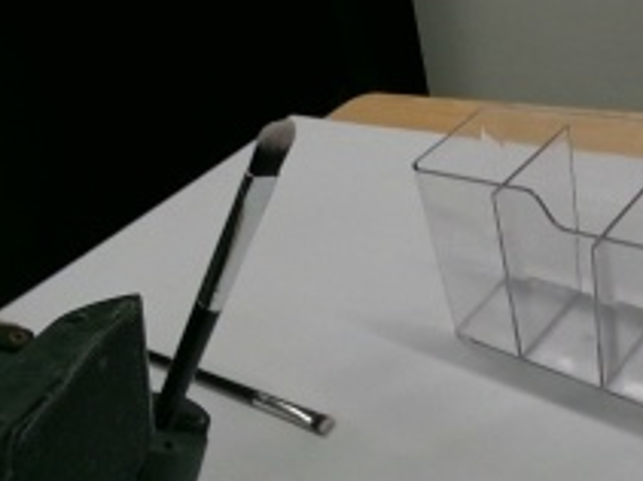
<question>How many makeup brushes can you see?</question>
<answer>Two</answer>
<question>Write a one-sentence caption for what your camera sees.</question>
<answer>A dark gripper holds a makeup brush above a white surface, with another brush lying below and a clear divided organizer to the right.</answer>
<question>The held brush near [223, 275] to the organizer near [595, 245], how far, in centimetres? Answer in JSON.</question>
<answer>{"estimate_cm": 14.4}</answer>
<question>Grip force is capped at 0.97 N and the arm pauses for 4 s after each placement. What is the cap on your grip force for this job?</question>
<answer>0.97 N</answer>
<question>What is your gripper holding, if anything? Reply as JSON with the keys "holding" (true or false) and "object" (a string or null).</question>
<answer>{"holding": true, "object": "makeup brush"}</answer>
